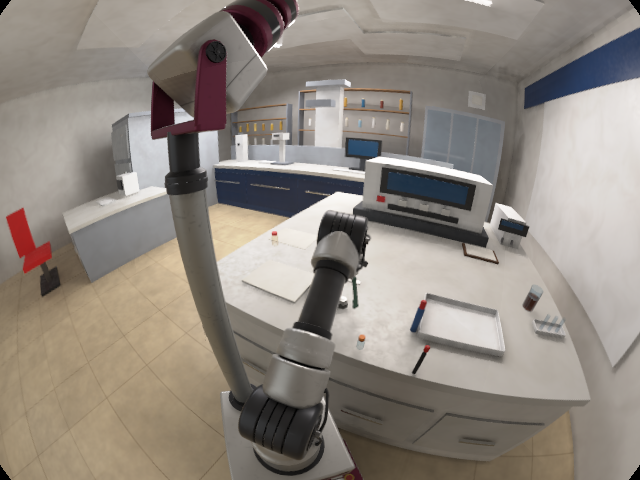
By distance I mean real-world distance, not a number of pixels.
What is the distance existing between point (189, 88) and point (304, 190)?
382.0cm

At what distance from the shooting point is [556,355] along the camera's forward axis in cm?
59.2

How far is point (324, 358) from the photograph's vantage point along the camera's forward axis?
1.150ft

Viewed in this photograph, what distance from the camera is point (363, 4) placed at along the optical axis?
1847 millimetres

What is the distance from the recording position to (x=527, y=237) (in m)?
2.763

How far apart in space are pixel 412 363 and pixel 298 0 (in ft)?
11.812

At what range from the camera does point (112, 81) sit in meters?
2.931

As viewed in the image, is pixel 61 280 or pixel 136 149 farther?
pixel 136 149

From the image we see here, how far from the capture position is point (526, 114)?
9.184ft

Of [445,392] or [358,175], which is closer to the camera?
[445,392]

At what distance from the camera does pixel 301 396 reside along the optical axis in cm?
30.8

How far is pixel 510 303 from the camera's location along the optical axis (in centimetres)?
96.1

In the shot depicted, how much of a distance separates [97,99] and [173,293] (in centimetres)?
489.1

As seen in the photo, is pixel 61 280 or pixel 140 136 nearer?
pixel 61 280

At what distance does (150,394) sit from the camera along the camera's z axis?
1160mm

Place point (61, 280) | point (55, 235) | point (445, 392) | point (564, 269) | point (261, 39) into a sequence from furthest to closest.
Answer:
point (55, 235), point (61, 280), point (564, 269), point (445, 392), point (261, 39)

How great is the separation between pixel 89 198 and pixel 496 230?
700.2 centimetres

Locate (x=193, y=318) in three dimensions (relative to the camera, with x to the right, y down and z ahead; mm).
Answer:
(-1216, 755, 1958)

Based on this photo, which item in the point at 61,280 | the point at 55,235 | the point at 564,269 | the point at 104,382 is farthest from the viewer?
the point at 55,235

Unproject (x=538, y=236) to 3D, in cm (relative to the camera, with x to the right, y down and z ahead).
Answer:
(311.6, -5.0, 234.0)

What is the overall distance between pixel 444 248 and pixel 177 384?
222.2cm

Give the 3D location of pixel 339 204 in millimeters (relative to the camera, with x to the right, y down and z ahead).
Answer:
(194, -354, 2328)

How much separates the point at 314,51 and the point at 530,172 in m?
4.759
